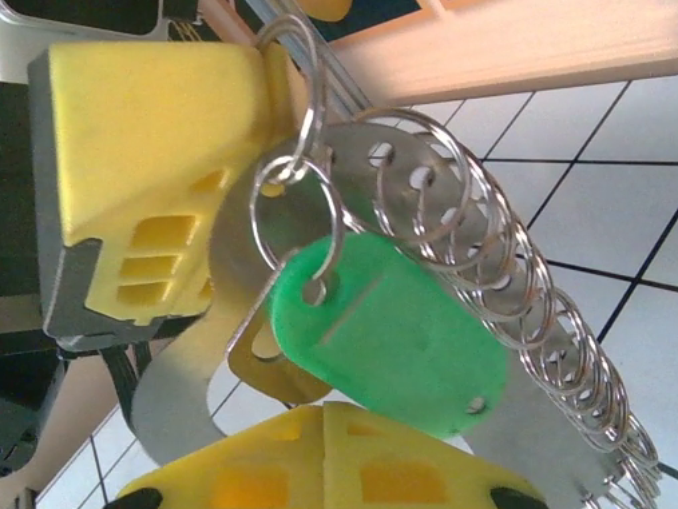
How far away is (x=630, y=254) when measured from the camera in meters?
0.35

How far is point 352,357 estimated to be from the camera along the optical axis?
0.299ft

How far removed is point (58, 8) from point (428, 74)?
600 mm

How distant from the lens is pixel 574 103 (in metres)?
0.49

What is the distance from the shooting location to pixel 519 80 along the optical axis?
1.917 ft

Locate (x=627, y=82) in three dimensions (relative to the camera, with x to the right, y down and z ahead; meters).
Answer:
(0.252, -0.151, 0.466)

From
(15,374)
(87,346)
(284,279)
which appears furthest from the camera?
(15,374)

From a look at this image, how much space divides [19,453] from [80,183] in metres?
0.19

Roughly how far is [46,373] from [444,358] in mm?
184

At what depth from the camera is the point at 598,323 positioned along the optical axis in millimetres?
335

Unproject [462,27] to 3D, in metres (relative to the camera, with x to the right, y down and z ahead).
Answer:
(0.135, -0.249, 0.577)

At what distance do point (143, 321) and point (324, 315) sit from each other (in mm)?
44

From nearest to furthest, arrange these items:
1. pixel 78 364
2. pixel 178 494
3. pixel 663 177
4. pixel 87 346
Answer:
pixel 178 494, pixel 87 346, pixel 663 177, pixel 78 364

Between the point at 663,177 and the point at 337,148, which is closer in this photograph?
the point at 337,148

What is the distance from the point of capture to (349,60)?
0.77m

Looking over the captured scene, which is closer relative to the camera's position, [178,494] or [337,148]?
[178,494]

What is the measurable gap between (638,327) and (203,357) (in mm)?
295

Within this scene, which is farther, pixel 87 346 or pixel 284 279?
pixel 87 346

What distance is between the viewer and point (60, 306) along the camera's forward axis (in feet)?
0.30

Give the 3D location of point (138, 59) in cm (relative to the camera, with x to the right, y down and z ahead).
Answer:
(-2.9, -2.8, 7.5)

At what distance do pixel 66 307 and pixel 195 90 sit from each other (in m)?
0.05

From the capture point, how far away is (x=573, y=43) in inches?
19.80

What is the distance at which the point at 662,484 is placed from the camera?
10.23 inches
